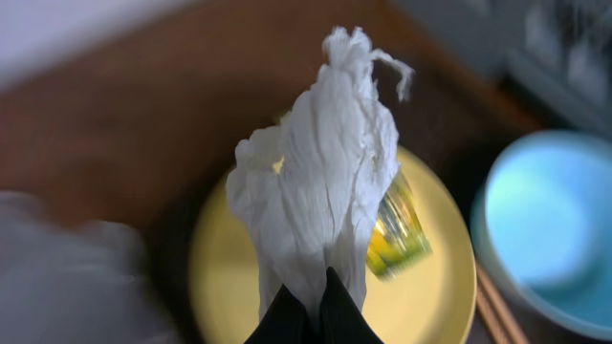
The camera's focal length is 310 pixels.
Report fingertip-to-plate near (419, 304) range. Report lengths in centimetres. Number only.
15.4
Could you tell me how far to the left or right the blue bowl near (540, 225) is from the fingers? Report lengths in centimetres.
right 17.8
How far to go forward till I'm level with the blue bowl? Report lengths in centimetres. Number only.
12.3
